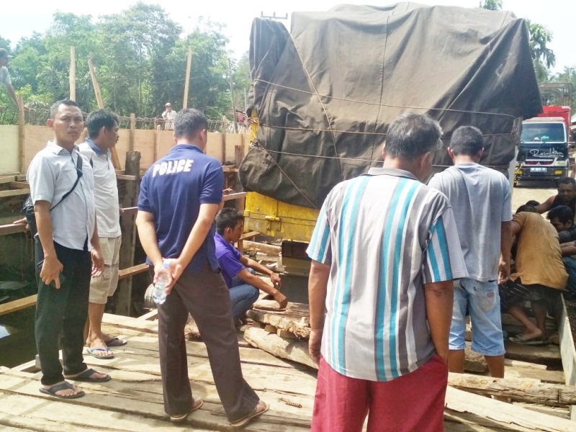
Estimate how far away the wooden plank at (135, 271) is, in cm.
544.5
